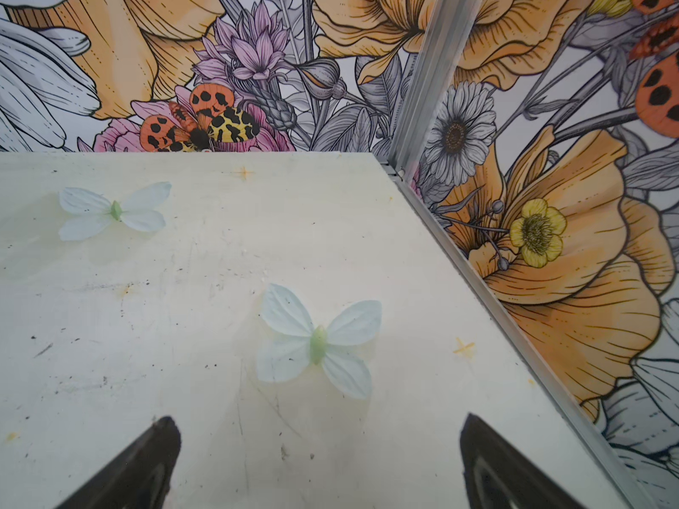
is point (232, 117) more distant from the lens than point (387, 443)
A. No
B. Yes
B.
Please verify whether the lens is less than 0.11 m from point (43, 199).
A. Yes
B. No
B.
Can you estimate how far point (21, 390) is from point (389, 355)?
A. 0.41 m
B. 0.24 m
B.
Please give distance of point (232, 117) from point (387, 443).
A. 0.25 m
B. 0.39 m
C. 0.16 m
B.
How much farther from the camera is point (388, 233) than point (541, 398)?
A. 0.05 m
B. 0.10 m
B.
Find the depth of point (21, 390).
A. 0.16 m
B. 0.76 m
C. 0.07 m
D. 0.35 m
A.
Distance of point (43, 199) relative to point (541, 398)?
A. 0.48 m
B. 0.33 m
C. 0.23 m
A.
depth of point (389, 355)
A. 0.22 m
B. 0.36 m
C. 0.56 m
A.
